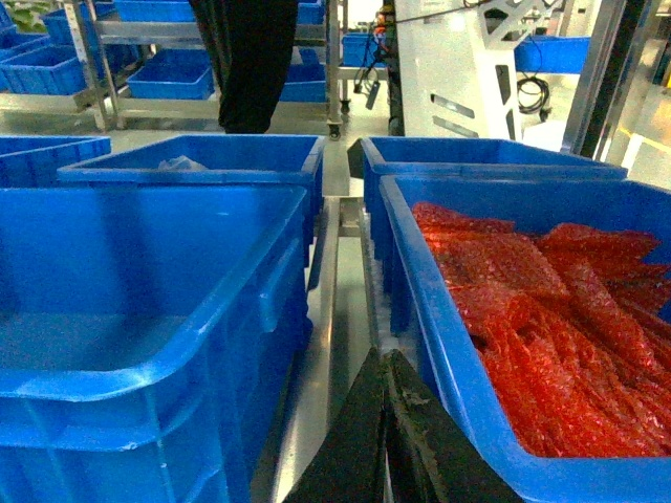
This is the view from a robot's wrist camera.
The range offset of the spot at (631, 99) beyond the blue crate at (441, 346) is 58.2 cm.
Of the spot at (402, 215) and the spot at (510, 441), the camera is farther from the spot at (402, 215).
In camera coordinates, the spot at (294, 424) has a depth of 35.7 cm.
